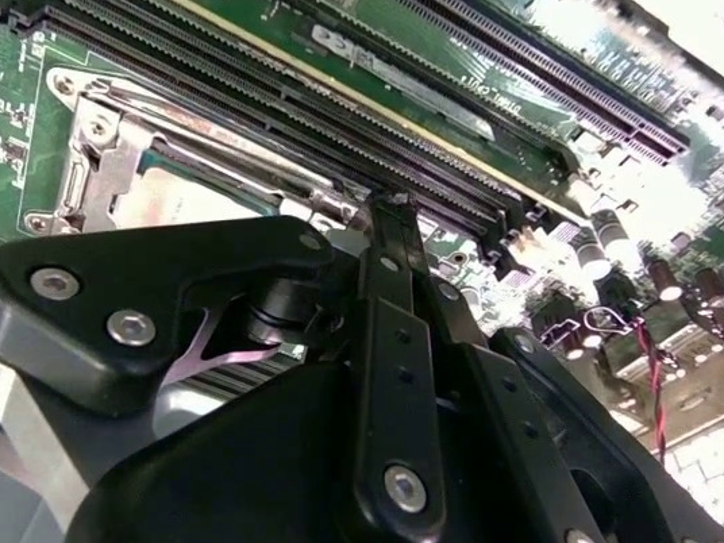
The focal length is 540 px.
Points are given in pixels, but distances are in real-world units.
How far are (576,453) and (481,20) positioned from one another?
0.09 meters

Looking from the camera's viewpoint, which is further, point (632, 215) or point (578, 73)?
point (632, 215)

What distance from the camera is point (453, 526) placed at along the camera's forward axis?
0.233 ft

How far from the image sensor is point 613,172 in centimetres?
15.1

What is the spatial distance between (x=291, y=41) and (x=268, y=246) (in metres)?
0.04

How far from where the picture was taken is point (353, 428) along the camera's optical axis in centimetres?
7.0

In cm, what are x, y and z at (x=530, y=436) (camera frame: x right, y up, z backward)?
(2.6, -2.6, -8.4)

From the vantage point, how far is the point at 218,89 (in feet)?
0.44

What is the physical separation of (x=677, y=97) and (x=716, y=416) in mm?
97

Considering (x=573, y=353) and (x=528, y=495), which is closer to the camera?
(x=528, y=495)

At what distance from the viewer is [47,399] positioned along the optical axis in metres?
0.07

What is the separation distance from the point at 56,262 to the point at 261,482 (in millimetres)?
43

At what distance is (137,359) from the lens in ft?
0.23

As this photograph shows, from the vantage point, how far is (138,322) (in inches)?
2.89

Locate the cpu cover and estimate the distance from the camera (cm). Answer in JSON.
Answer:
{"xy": [114, 157], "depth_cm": 14.7}

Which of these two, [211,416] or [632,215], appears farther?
[632,215]

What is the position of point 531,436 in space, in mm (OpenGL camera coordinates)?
(26, -26, -84)

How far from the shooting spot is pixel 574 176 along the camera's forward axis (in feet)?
0.44
